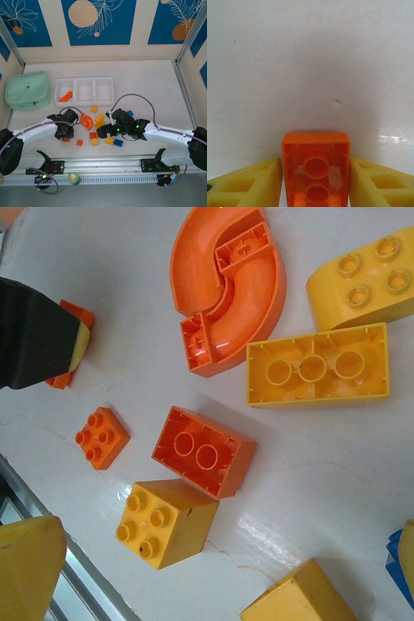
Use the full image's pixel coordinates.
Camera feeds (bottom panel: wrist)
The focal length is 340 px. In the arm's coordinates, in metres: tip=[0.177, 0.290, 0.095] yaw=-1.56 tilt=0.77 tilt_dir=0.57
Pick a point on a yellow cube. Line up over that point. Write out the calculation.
Yellow cube: at (165, 522)
Spot straight below the gripper: (310, 506)
Error right in the picture ≈ -0.057 m
Error up in the picture ≈ -0.006 m
Picture right, in the arm's axes = (cos(yaw), sin(yaw)) = (cos(-1.56), sin(-1.56)) = (0.011, -1.000)
Picture up, in the arm's axes = (-sin(yaw), cos(yaw)) = (1.000, 0.011)
Move = error right × picture right + error up × picture up = -0.057 × (0.011, -1.000) + (-0.006) × (1.000, 0.011) = (-0.007, 0.057) m
Goal = tip + move = (0.177, 0.290) + (-0.007, 0.057) = (0.170, 0.347) m
Length of the move = √((-0.007)² + 0.057²) = 0.057 m
Lined up before moving (within 0.02 m)? 0.057 ≥ 0.02, so no
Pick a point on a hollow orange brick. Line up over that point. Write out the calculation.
Hollow orange brick: at (203, 451)
Spot straight below the gripper: (310, 506)
Error right in the picture ≈ -0.050 m
Error up in the picture ≈ 0.028 m
Picture right, in the arm's axes = (cos(yaw), sin(yaw)) = (cos(-1.56), sin(-1.56)) = (0.011, -1.000)
Picture up, in the arm's axes = (-sin(yaw), cos(yaw)) = (1.000, 0.011)
Move = error right × picture right + error up × picture up = -0.050 × (0.011, -1.000) + 0.028 × (1.000, 0.011) = (0.027, 0.050) m
Goal = tip + move = (0.177, 0.290) + (0.027, 0.050) = (0.204, 0.340) m
Length of the move = √(0.027² + 0.050²) = 0.057 m
Lined up before moving (within 0.02 m)? 0.057 ≥ 0.02, so no
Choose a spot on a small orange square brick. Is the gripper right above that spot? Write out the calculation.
Small orange square brick: at (102, 436)
Spot straight below the gripper: (310, 506)
Error right in the picture ≈ -0.135 m
Error up in the picture ≈ 0.039 m
Picture right, in the arm's axes = (cos(yaw), sin(yaw)) = (cos(-1.56), sin(-1.56)) = (0.011, -1.000)
Picture up, in the arm's axes = (-sin(yaw), cos(yaw)) = (1.000, 0.011)
Move = error right × picture right + error up × picture up = -0.135 × (0.011, -1.000) + 0.039 × (1.000, 0.011) = (0.038, 0.135) m
Goal = tip + move = (0.177, 0.290) + (0.038, 0.135) = (0.215, 0.425) m
Length of the move = √(0.038² + 0.135²) = 0.140 m
Lined up (within 0.02 m)? 0.140 ≥ 0.02, so no
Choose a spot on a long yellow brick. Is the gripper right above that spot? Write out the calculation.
Long yellow brick: at (317, 366)
Spot straight below the gripper: (310, 506)
Error right in the picture ≈ 0.011 m
Error up in the picture ≈ 0.065 m
Picture right, in the arm's axes = (cos(yaw), sin(yaw)) = (cos(-1.56), sin(-1.56)) = (0.011, -1.000)
Picture up, in the arm's axes = (-sin(yaw), cos(yaw)) = (1.000, 0.011)
Move = error right × picture right + error up × picture up = 0.011 × (0.011, -1.000) + 0.065 × (1.000, 0.011) = (0.065, -0.010) m
Goal = tip + move = (0.177, 0.290) + (0.065, -0.010) = (0.242, 0.280) m
Length of the move = √(0.065² + (-0.010)²) = 0.066 m
Lined up (within 0.02 m)? 0.066 ≥ 0.02, so no
